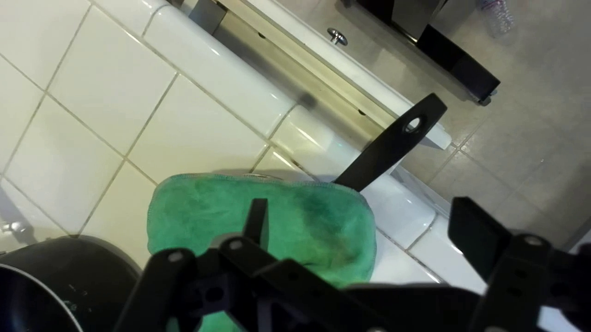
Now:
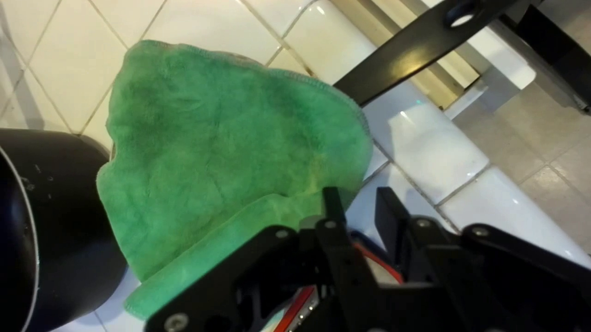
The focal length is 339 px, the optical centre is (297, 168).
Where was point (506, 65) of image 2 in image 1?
[432, 135]
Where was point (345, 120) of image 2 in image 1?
[346, 218]
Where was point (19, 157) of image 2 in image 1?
[55, 282]
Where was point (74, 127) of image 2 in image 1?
[70, 229]
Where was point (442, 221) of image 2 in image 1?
[412, 260]
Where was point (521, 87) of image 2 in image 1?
[444, 149]
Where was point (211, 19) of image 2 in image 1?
[201, 126]
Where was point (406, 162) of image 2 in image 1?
[381, 222]
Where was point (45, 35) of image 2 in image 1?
[20, 146]
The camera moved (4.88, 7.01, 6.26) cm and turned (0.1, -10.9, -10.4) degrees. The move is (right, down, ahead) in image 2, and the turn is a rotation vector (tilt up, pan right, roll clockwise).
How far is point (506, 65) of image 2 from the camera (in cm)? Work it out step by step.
Match in image 1: (432, 135)
Lens distortion: small
Corrected for the turn = (432, 135) rotated by (-0.1, 10.9, 10.4) degrees = (518, 166)
Disparity in y = 166 - 65 = 101 px
Pixels from centre = 166 - 168 = -2 px
Depth = (focal length * move down - pixels from centre * move ahead) / disparity = (339 * 7.01 - (-2) * 6.26) / 101 = (2376.39 - (-12.52)) / 101 = 2388.91 / 101 = 23.7 cm
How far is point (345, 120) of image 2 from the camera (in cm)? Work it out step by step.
Match in image 1: (346, 218)
Lens distortion: small
Corrected for the turn = (346, 218) rotated by (-0.1, 10.9, 10.4) degrees = (404, 235)
Disparity in y = 235 - 120 = 115 px
Pixels from centre = 235 - 168 = 67 px
Depth = (focal length * move down - pixels from centre * move ahead) / disparity = (339 * 7.01 - 67 * 6.26) / 115 = (2376.39 - 419.42) / 115 = 1956.97 / 115 = 17.0 cm
